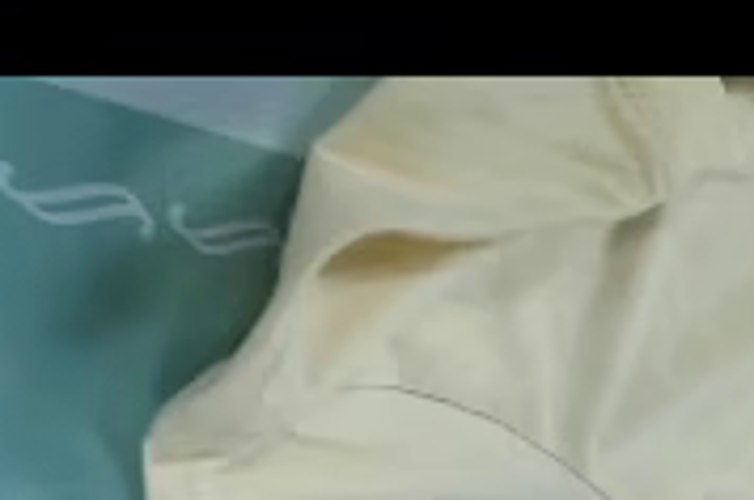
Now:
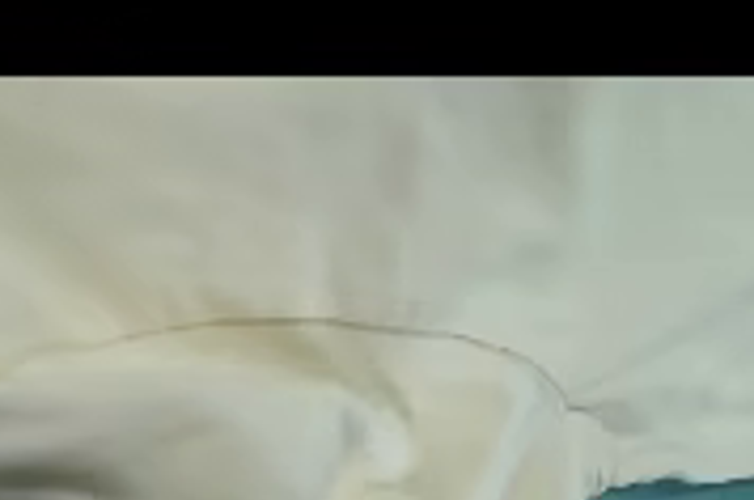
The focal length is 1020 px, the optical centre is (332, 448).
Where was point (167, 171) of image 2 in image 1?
out of view
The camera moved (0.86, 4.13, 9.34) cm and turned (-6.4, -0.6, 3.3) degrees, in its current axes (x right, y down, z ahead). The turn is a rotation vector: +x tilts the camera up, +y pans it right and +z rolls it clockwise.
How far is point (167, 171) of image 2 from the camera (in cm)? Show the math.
Match in image 1: out of view, so can't triangulate
Estimated depth ≈ 16.2 cm
